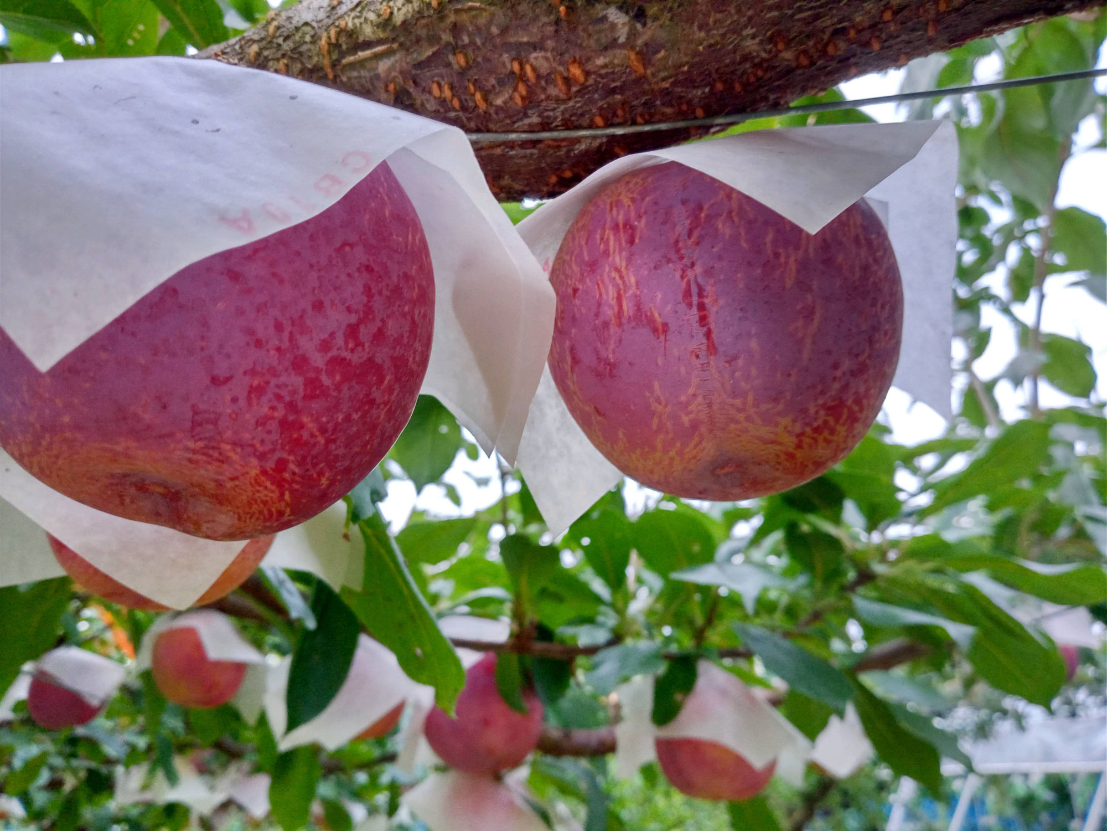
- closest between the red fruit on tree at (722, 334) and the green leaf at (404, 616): the red fruit on tree
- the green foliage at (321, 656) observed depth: 38.0 centimetres
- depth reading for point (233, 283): 19.1 centimetres
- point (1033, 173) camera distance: 46.2 centimetres
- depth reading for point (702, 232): 22.4 centimetres
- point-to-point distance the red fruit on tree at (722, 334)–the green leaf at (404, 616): 15.9 centimetres
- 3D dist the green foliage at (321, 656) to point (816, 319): 23.2 centimetres
